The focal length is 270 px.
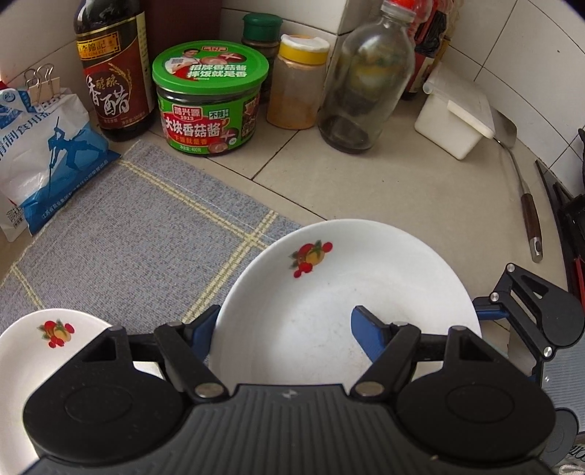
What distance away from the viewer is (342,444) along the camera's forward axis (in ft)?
0.14

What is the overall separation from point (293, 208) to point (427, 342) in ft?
0.51

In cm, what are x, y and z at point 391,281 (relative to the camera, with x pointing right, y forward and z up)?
(7.2, 18.3, -2.6)

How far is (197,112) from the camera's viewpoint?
0.19m

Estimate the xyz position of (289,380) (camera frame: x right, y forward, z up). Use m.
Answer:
(0.000, 0.142, -0.077)

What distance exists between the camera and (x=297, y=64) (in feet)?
0.69

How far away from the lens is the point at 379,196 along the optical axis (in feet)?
0.81

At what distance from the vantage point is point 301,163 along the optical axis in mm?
250

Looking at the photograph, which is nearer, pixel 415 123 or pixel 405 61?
pixel 405 61

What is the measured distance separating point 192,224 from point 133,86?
14.7cm

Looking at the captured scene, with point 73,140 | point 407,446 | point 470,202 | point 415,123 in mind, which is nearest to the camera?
point 407,446

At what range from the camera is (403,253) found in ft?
0.58

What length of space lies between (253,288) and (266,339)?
0.03 meters

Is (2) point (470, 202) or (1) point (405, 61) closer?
(1) point (405, 61)

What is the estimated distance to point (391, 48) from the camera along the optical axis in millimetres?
171

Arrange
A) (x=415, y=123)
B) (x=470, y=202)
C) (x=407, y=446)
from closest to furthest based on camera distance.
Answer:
(x=407, y=446), (x=470, y=202), (x=415, y=123)

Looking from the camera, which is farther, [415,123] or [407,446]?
[415,123]

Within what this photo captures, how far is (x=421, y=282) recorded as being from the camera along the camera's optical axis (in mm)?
179

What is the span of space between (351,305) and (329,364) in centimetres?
4.2

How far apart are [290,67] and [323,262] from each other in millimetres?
183

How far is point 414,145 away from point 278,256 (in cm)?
26.9

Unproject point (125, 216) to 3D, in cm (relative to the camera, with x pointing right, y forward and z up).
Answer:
(-13.1, 18.9, 2.3)

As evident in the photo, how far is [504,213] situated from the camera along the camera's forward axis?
0.29 meters
